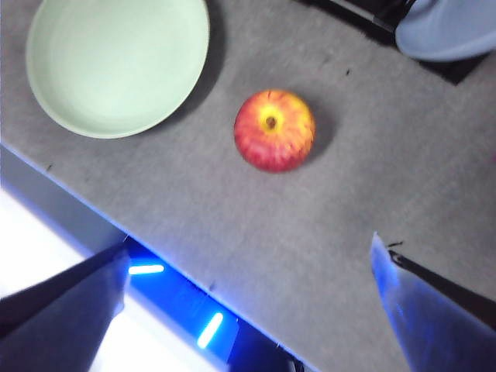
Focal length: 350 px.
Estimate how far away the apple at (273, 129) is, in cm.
29.8
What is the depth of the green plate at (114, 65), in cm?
37.8
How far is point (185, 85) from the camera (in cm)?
35.7
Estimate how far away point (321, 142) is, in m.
0.345
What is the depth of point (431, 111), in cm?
33.4
